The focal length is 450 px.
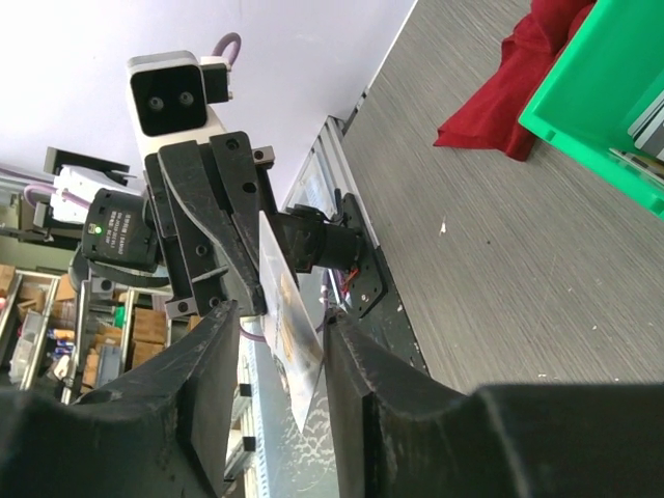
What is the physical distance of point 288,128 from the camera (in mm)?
846

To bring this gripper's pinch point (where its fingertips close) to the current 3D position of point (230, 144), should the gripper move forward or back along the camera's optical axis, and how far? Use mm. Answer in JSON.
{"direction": "forward", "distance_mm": 105}

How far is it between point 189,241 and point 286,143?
2.155 ft

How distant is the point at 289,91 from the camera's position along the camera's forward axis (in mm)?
792

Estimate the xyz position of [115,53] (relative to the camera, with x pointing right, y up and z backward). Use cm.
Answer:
(-34.0, 30.8, -67.5)

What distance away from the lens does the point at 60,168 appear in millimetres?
475

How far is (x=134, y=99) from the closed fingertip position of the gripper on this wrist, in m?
0.174

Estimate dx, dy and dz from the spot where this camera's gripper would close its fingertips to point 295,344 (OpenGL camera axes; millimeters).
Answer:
(4, -14, -9)

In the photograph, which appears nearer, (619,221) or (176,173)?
(176,173)

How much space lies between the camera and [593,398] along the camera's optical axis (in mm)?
36

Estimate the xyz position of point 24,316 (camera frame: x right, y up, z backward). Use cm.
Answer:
(-271.2, -59.9, -368.8)

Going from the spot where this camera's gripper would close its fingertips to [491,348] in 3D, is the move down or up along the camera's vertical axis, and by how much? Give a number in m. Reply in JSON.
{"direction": "down", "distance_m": 0.071}

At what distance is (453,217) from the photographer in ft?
1.642

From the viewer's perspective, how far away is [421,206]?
554 mm

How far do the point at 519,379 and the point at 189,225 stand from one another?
30.3 centimetres

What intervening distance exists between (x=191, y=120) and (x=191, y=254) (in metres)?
0.086

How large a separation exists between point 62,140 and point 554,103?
77.5 cm

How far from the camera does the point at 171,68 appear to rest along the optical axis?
0.804ft

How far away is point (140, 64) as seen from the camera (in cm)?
24.1

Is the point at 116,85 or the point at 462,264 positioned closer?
the point at 462,264

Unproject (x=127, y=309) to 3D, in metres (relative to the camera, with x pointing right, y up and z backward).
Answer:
(-1.958, -0.580, -4.109)

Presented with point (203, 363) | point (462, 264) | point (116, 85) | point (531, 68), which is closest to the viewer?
point (203, 363)

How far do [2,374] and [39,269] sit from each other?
951mm

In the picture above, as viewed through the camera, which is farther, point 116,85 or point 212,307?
point 116,85

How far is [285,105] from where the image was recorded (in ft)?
2.652

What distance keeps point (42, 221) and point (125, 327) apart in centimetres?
387.2

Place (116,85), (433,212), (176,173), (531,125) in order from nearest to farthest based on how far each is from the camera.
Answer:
(176,173), (531,125), (433,212), (116,85)
